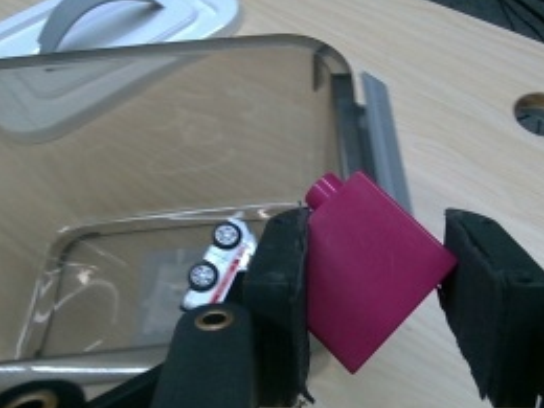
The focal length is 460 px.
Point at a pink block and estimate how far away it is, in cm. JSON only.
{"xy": [379, 262], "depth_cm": 9.5}
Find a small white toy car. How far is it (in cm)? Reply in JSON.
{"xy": [214, 273], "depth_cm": 25.4}
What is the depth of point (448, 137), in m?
0.361
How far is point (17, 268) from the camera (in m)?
0.295
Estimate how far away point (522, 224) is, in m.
0.317
